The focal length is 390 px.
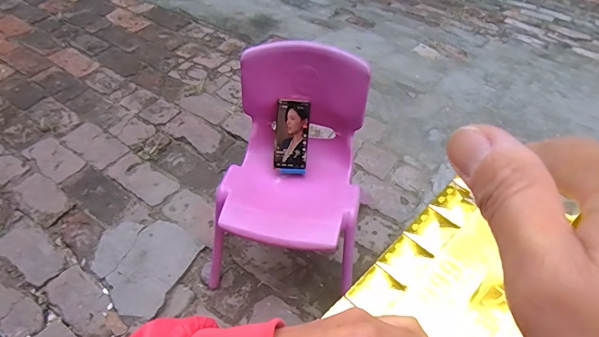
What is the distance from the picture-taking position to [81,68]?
1.546 meters

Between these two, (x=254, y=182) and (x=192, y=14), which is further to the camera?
(x=192, y=14)

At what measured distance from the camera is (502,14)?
2015 millimetres

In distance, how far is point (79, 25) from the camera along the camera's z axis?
1732 millimetres

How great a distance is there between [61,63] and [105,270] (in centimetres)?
101.2

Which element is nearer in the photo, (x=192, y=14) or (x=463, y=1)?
(x=192, y=14)

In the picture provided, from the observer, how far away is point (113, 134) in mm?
1316

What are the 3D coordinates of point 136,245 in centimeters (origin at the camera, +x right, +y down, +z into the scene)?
(-44.1, 21.0, 105.6)

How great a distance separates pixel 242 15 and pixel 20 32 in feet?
3.232

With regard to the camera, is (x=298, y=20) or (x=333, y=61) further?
(x=298, y=20)

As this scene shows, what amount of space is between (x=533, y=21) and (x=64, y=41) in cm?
221.4

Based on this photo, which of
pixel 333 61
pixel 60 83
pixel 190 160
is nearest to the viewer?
pixel 333 61

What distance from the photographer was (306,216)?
2.691ft

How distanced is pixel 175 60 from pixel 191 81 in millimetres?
141

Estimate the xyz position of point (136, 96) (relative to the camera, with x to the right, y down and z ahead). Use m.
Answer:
(-0.602, -0.267, 1.439)

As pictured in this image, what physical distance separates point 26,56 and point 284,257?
1440 mm

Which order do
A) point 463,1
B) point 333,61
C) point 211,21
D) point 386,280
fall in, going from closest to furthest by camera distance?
1. point 386,280
2. point 333,61
3. point 211,21
4. point 463,1

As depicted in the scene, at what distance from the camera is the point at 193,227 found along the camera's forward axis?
3.541ft

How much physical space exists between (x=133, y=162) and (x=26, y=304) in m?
0.472

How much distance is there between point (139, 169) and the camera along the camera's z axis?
1.233m

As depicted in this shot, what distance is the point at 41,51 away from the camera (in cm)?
161.6

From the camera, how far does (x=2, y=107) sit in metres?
1.413

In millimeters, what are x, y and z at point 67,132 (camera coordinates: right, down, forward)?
(-789, -122, 1325)
